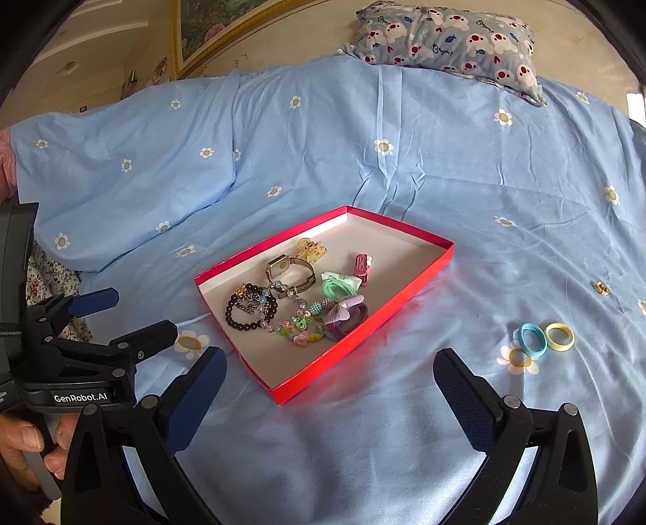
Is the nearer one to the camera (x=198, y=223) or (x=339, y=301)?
(x=339, y=301)

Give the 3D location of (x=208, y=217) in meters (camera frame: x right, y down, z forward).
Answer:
(-0.330, -0.165, 0.618)

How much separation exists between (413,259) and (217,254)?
0.338 meters

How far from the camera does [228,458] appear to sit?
5.13 inches

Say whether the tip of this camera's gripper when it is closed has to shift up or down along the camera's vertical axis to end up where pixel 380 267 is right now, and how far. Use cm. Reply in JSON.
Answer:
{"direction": "up", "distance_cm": 4.9}

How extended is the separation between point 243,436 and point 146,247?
597mm

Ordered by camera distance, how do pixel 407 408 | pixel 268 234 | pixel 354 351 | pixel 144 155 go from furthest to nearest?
pixel 144 155, pixel 268 234, pixel 354 351, pixel 407 408

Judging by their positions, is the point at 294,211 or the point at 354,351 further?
the point at 294,211

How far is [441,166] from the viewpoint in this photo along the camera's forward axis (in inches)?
18.92

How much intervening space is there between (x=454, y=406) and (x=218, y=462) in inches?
6.23

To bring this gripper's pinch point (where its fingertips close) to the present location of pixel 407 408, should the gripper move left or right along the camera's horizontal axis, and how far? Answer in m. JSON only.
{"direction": "right", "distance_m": 0.055}

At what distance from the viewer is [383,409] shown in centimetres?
15.3

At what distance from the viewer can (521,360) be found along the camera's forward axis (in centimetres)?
16.5

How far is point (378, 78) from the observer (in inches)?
19.14

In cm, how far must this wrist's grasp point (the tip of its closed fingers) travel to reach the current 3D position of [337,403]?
6.8

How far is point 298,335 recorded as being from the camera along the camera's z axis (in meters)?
0.234

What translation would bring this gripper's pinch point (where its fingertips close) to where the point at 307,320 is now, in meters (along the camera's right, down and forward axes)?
(-0.022, 0.008, 0.119)

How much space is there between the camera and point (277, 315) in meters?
0.264

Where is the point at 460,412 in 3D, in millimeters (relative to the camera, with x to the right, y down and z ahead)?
(51, 53, 76)

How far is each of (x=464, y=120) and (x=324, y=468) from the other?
0.667 meters

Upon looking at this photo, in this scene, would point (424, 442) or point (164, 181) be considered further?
point (164, 181)

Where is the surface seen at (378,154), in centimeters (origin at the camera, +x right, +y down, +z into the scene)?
(11.7, -28.7, 52.4)

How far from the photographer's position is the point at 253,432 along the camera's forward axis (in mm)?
151

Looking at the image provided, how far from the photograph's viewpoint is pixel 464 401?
0.075 metres

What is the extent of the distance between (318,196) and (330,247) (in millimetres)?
276

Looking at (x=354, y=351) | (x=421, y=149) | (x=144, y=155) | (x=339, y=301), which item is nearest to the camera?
(x=354, y=351)

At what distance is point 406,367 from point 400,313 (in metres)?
0.071
